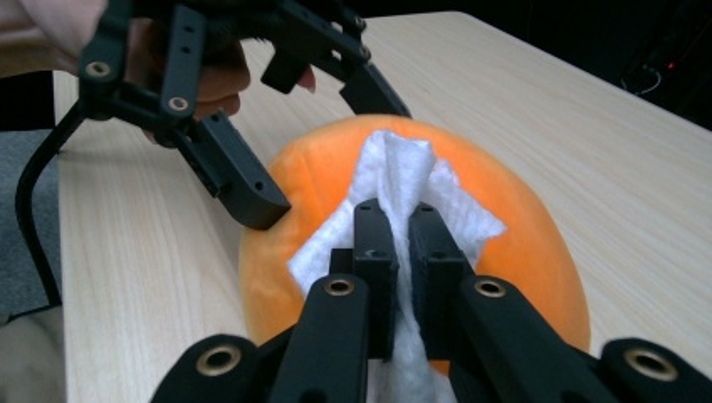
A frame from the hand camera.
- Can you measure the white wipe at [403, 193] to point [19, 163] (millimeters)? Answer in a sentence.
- The distance is about 1580 mm.
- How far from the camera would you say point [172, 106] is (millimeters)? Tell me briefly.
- Close to 120 mm.
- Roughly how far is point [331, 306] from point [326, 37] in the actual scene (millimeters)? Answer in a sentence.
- I get 150 mm.
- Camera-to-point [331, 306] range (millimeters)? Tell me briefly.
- Somewhere near 63 mm.
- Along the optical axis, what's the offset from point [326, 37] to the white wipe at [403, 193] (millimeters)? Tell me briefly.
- Just about -81 mm.
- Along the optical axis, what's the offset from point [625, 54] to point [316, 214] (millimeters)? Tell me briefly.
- Approximately -1245 mm.
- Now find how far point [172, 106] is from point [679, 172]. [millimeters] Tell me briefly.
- 427 mm
